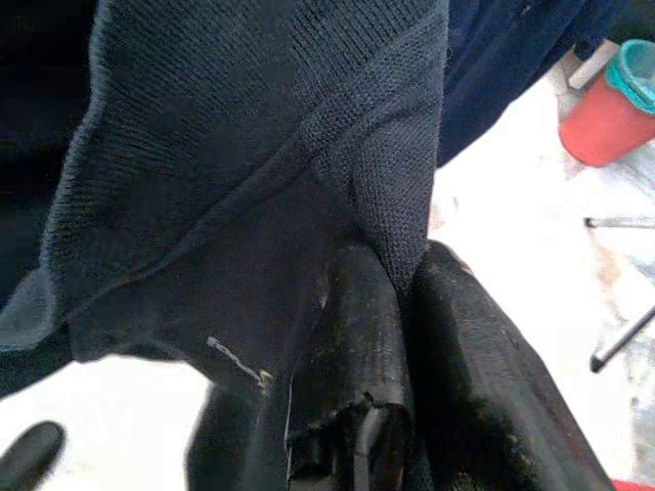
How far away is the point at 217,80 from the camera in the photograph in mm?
76

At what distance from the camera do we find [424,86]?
0.268 ft

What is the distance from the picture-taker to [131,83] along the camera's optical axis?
0.229ft

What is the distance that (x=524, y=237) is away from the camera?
3.317 feet

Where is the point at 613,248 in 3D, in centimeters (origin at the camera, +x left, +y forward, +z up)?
(-75.1, 107.7, -2.1)

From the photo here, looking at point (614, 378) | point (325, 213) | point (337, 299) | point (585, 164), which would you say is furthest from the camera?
point (585, 164)

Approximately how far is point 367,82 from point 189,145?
38 mm

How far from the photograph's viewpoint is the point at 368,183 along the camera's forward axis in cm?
8.0

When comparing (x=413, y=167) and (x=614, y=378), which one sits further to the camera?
(x=614, y=378)

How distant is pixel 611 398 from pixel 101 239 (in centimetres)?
111.4

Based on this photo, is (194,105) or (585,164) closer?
(194,105)

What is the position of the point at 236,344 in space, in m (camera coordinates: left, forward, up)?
(0.034, 0.156, -0.040)

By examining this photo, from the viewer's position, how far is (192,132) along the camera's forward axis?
0.270 ft

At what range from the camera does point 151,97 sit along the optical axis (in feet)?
0.240

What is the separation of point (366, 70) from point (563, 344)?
102.8cm

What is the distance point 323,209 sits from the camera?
94mm

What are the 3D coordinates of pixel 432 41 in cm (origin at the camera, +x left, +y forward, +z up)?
(-2.0, 8.0, 3.9)

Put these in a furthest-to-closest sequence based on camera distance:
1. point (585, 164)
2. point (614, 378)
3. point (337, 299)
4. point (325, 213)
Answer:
point (585, 164) > point (614, 378) > point (325, 213) > point (337, 299)

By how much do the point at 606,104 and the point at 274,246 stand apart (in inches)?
48.59

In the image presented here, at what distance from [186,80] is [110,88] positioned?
0.50 inches

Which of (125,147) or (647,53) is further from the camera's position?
(647,53)

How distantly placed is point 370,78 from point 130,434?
0.737 m

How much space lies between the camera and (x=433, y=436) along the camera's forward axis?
2.31 inches
